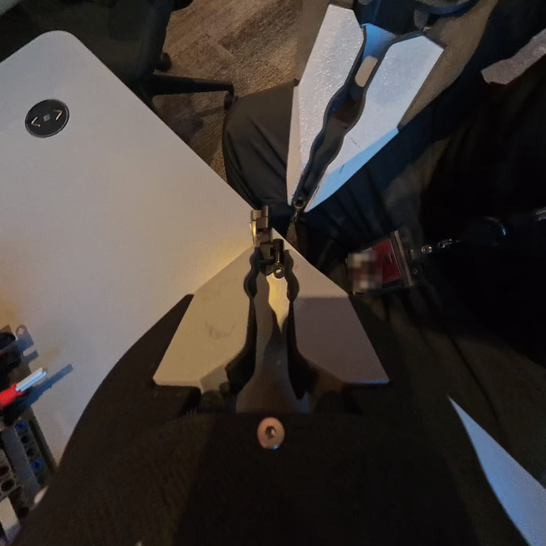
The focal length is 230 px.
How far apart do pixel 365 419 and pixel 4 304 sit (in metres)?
0.229

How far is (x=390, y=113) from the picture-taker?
12.3 centimetres

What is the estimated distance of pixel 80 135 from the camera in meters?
0.179

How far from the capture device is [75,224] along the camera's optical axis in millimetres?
166

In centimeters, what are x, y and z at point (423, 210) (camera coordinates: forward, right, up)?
(27.8, 18.2, 7.6)

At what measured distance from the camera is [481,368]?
0.233 metres

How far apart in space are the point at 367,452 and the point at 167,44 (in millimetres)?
1612

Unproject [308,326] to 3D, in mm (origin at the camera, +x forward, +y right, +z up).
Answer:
(81, 13, -19)

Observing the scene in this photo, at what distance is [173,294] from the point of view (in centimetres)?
15.4

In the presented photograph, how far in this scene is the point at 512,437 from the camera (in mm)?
220

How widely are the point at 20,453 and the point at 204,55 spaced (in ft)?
4.788

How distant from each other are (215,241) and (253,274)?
0.205 ft

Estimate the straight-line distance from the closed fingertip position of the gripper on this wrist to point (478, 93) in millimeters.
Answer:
304

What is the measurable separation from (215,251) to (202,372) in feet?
0.342

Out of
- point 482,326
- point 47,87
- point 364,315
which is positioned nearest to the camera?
point 364,315

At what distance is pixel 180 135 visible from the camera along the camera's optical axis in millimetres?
981

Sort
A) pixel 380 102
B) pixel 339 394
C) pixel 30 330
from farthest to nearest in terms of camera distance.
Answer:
pixel 30 330
pixel 380 102
pixel 339 394

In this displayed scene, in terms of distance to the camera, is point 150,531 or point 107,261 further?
point 107,261

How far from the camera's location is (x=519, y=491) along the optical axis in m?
0.126

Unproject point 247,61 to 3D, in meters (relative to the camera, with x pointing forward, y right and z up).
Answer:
(1.044, -0.117, 0.962)

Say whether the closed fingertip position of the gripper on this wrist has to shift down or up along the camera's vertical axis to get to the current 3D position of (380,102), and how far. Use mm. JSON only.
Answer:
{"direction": "up", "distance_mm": 76}

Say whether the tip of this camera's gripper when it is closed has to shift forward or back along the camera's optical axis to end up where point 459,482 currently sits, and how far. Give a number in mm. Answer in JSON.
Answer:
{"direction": "back", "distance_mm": 106}

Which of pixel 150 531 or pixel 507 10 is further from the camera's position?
pixel 507 10

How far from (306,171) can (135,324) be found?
146mm

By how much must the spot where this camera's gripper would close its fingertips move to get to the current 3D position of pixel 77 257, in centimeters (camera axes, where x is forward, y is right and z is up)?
(0.8, -13.7, -0.4)

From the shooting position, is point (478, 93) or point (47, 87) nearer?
point (47, 87)

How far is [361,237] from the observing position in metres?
0.342
